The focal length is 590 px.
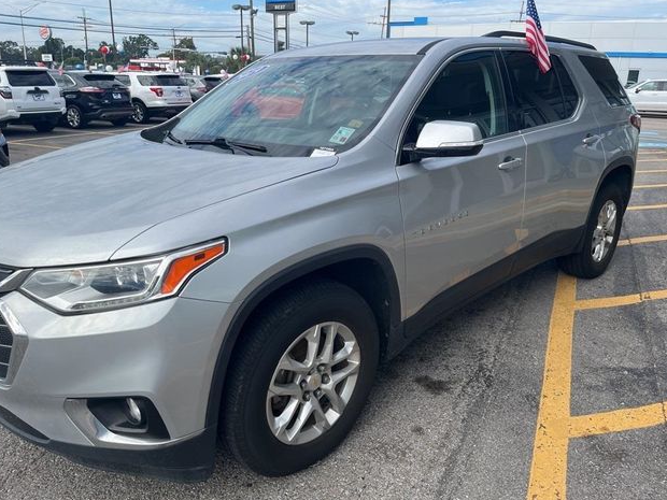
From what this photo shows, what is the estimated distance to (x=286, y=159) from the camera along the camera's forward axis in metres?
2.55

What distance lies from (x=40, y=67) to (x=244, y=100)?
14292 mm

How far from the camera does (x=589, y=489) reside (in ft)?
7.97

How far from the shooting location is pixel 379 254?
2.51 meters

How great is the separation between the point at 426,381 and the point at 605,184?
2377mm

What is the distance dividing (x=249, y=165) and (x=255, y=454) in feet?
3.83

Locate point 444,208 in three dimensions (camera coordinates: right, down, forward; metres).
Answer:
(0.54, -0.20, 2.85)

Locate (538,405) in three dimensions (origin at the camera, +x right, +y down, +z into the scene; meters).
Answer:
(1.06, 0.80, 3.03)

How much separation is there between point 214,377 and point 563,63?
136 inches

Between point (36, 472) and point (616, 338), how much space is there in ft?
11.1

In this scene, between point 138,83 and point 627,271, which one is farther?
point 138,83

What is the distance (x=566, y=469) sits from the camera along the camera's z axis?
2.55 meters

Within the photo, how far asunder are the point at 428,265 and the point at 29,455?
79.2 inches

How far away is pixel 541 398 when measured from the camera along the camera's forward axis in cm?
310

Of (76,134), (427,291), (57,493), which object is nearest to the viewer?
(57,493)

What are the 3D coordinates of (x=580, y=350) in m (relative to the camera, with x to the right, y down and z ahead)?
(1.53, 0.62, 3.66)

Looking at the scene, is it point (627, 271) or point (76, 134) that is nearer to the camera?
point (627, 271)

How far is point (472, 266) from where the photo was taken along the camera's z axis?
10.4 ft

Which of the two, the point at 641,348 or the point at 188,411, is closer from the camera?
the point at 188,411

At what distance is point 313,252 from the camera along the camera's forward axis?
2228mm

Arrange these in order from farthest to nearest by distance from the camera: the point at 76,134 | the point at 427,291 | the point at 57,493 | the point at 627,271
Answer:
1. the point at 76,134
2. the point at 627,271
3. the point at 427,291
4. the point at 57,493

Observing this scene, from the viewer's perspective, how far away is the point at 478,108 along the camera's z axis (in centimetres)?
327

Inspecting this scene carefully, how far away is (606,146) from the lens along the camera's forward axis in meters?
4.34
